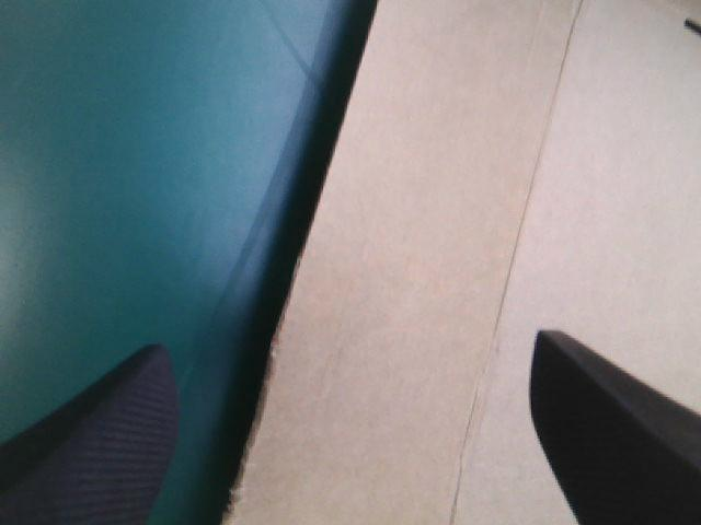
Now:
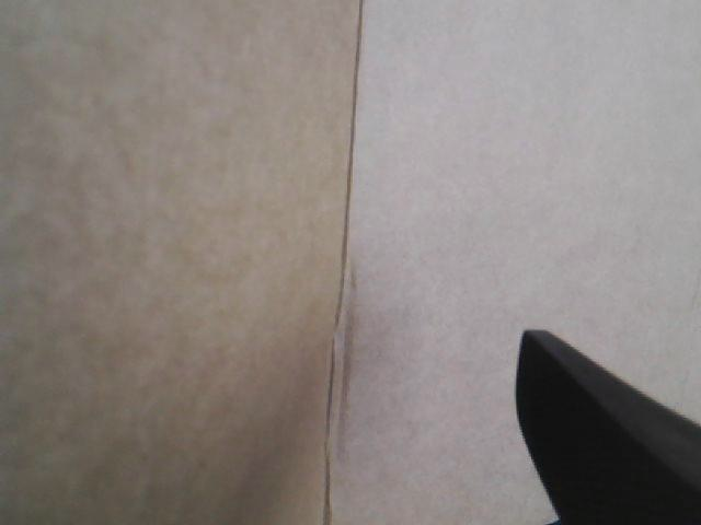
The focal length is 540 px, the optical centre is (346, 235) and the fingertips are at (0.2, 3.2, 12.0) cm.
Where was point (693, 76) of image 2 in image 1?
out of view
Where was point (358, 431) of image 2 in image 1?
[484, 457]
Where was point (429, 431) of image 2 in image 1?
[534, 480]
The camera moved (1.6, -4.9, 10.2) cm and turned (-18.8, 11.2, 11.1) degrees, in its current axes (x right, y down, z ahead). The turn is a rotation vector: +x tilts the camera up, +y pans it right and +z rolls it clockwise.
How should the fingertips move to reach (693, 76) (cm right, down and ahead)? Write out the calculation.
In image 1: out of view, so can't triangulate
Estimated depth ≈ 19.6 cm
Right of the camera ≈ 12.4 cm
Down from the camera ≈ -5.7 cm
Offset = (right, down, depth) − fingertips = (12.4, -5.7, 19.6) − (0.2, 3.2, 12.0) = (12.2, -8.9, 7.6) cm
If I closed now, would that point be between the fingertips? no
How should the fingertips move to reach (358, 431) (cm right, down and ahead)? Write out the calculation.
In image 1: (484, 457)
Lens distortion: small
Corrected for the turn = (484, 457) rotated by (18.8, -11.2, -11.1) degrees = (390, 248)
Shift in y = 248 − 431 = -183 px
Pixels from centre = 248 − 235 = 13 px
Depth = (focal length × move down − pixels from centre × move ahead) ÷ shift = (540 × (-4.9) − 13 × 10.2) ÷ (-183) = (-2646 − 132.6) ÷ (-183) = -2778.6 ÷ (-183) = 15.2 cm
Right of the camera = (x − centre x) × depth ÷ focal length = (358 − 346) × 15.2 ÷ 540 = 0.3 cm
Down from the camera = (y − centre y) × depth ÷ focal length = (431 − 235) × 15.2 ÷ 540 = 5.5 cm
Offset = (right, down, depth) − fingertips = (0.3, 5.5, 15.2) − (0.2, 3.2, 12.0) = (0.1, 2.3, 3.2) cm
If I closed now, would that point be between the fingertips? no
